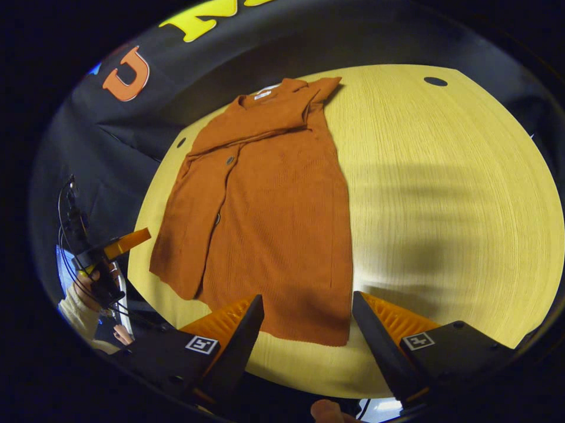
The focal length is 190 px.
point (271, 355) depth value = 0.165 metres
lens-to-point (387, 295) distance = 0.139 metres
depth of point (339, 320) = 0.146 metres
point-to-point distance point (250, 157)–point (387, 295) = 0.306 metres
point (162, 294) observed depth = 0.324 metres
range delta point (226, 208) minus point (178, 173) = -0.160 metres
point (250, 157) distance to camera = 0.318 metres
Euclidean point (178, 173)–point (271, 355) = 0.498 metres
